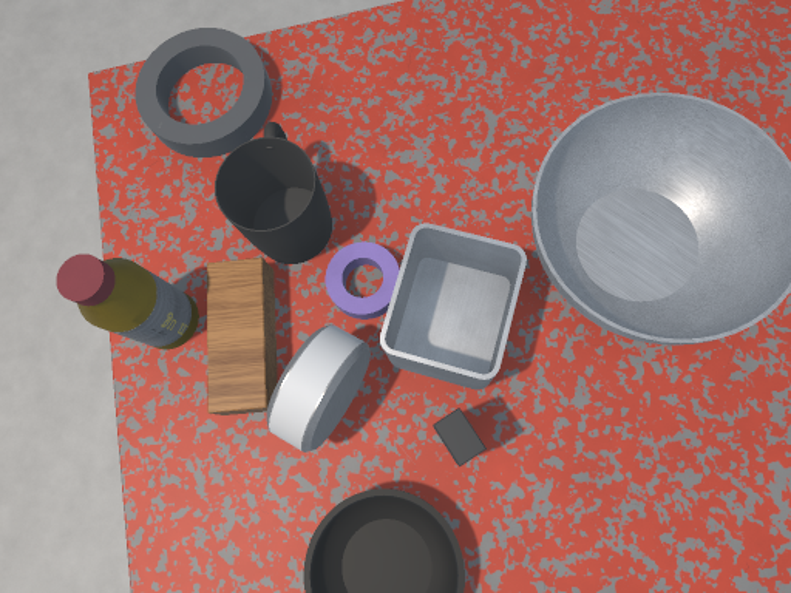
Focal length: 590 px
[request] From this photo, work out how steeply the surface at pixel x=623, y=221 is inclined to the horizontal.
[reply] 0°
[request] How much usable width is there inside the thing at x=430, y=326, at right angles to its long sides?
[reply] 0.074 m
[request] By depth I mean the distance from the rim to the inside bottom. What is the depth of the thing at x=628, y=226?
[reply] 0.066 m
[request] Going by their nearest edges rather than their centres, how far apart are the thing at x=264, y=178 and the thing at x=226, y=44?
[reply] 0.042 m
